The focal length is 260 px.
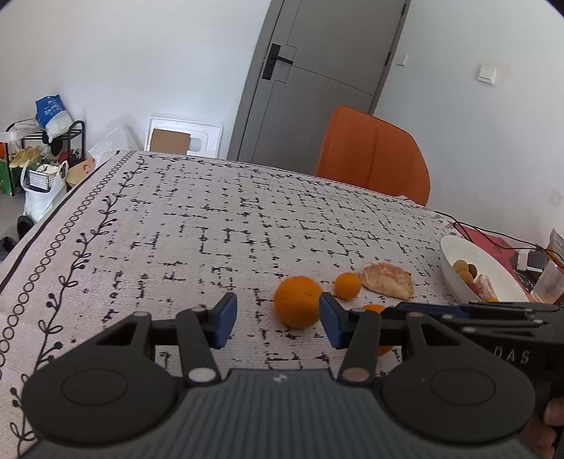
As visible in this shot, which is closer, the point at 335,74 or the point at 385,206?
the point at 385,206

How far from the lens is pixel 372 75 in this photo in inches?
56.91

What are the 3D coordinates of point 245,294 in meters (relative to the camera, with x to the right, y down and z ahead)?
(-0.027, 0.046, 0.198)

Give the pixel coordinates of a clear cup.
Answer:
(550,286)

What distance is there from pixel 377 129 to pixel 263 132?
92.9 cm

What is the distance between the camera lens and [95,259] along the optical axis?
174mm

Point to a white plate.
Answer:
[455,268]

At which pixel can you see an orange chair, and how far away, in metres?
(374, 155), 0.801 metres

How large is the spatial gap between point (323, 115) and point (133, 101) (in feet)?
3.970

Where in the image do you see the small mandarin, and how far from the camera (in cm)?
(347, 285), 22.3 cm

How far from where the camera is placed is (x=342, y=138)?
0.684 m

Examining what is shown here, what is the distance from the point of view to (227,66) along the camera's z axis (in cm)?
128.0

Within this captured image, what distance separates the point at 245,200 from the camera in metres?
0.330

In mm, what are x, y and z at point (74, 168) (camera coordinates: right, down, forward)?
(-1202, -394, 1148)

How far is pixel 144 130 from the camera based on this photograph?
138.1 centimetres

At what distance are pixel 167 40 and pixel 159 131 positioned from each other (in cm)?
57.4

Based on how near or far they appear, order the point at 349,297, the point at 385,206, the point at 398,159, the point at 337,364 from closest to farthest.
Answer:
the point at 337,364
the point at 349,297
the point at 385,206
the point at 398,159

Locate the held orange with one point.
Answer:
(382, 348)

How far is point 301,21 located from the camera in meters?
1.176

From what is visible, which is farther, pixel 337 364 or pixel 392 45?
pixel 392 45

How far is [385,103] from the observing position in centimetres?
147.8

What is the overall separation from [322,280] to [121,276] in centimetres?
17.3
